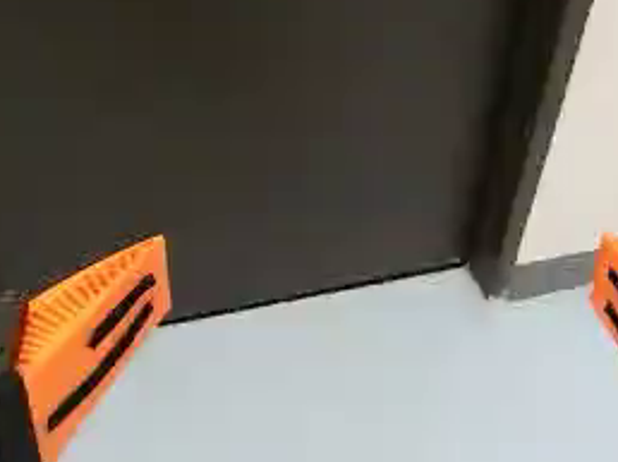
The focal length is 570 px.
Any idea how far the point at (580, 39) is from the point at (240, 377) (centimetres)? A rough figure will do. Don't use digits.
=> Seventy-nine centimetres.
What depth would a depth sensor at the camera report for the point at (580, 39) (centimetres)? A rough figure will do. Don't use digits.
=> Seventy-five centimetres.
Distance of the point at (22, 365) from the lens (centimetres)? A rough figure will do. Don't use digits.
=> Fourteen centimetres.
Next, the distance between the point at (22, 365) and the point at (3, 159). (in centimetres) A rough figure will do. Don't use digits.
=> Seventy-eight centimetres.
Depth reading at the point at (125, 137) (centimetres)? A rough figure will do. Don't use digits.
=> Eighty-one centimetres.
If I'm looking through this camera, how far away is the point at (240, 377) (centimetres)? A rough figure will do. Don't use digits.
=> One hundred eight centimetres.
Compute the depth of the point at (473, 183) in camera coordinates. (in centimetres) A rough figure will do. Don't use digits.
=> One hundred centimetres.
